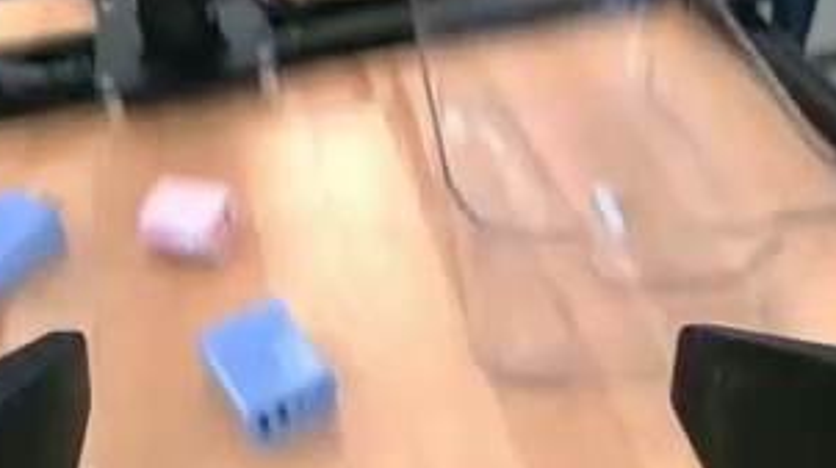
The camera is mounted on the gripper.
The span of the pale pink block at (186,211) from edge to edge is 5.2cm.
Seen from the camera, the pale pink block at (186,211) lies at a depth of 50.1cm.
